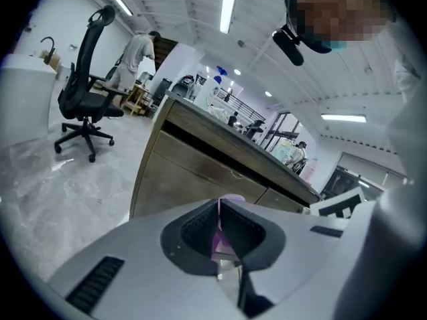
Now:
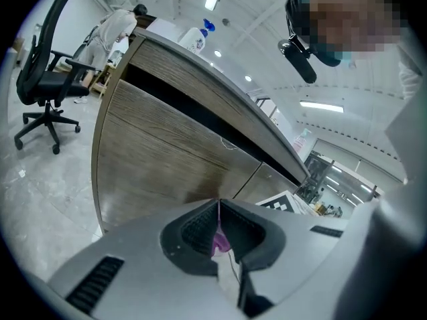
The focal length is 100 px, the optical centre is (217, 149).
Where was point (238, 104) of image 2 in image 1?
[245, 146]
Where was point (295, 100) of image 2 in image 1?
[317, 113]
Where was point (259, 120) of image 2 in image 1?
[263, 156]
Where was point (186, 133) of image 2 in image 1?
[207, 168]
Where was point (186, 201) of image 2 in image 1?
hidden
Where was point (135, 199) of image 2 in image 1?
[165, 209]
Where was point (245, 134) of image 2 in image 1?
[251, 167]
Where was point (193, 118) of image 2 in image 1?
[211, 157]
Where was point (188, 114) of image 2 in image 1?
[208, 155]
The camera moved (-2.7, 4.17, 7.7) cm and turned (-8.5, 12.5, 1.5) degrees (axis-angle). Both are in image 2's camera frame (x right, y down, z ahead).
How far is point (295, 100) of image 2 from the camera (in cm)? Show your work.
Same point in image 1: (317, 113)
Lens distortion: too large to triangulate
Depth by eye ≈ 264.2 cm
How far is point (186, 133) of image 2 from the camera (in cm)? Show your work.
Same point in image 1: (207, 168)
Lens distortion: small
Without the rotation = (207, 168) rotated by (8.5, -12.5, -1.5) degrees = (185, 154)
Shift in y = 154 - 133 = 21 px
Pixels from centre = 154 - 149 = 5 px
Depth = (focal length · move down - pixels from centre · move ahead) / shift = (100 · 4.17 - 5 · 7.7) / 21 = (417 - 38.5) / 21 = 378.5 / 21 = 18.0 cm
